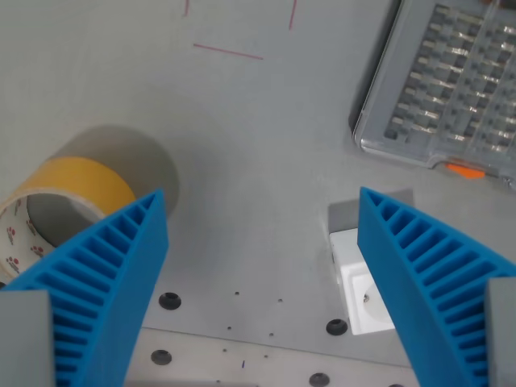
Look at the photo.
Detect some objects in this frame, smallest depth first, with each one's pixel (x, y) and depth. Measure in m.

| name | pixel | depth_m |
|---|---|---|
| clear plastic organizer case | [443, 88] | 0.307 |
| yellow tape roll | [87, 182] | 0.317 |
| white plastic box | [368, 313] | 0.343 |

